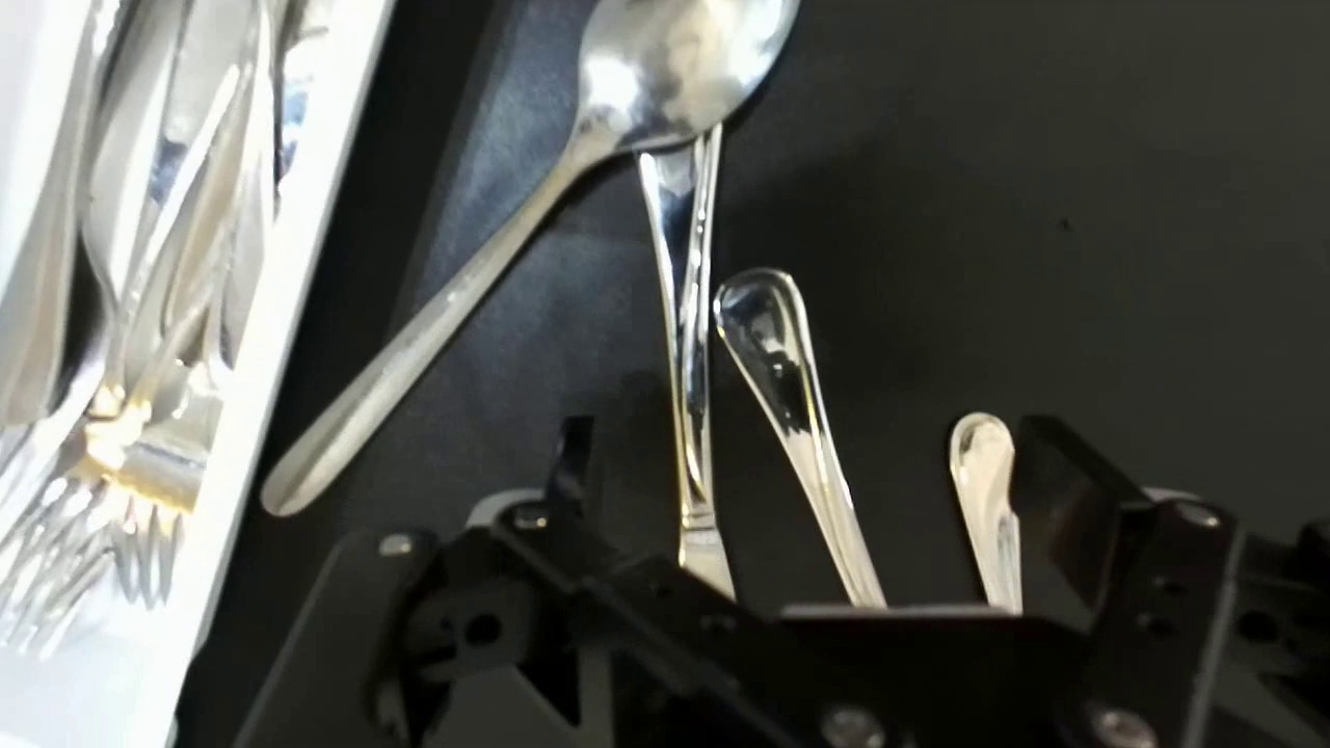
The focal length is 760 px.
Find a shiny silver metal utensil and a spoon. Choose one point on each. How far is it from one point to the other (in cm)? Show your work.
Shiny silver metal utensil: at (760, 299), depth ≈ 20.3 cm
Spoon: at (676, 53), depth ≈ 19.2 cm
Difference across the image ≈ 6.5 cm
Depth difference = 20.3 - 19.2 = 1.1 cm
Straight-line distance = sqrt(difference across the image^2 + depth difference^2) = sqrt(6.5^2 + 1.1^2) = 6.6 cm
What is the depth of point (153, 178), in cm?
19.2
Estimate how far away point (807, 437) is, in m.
0.209
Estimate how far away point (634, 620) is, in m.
0.086
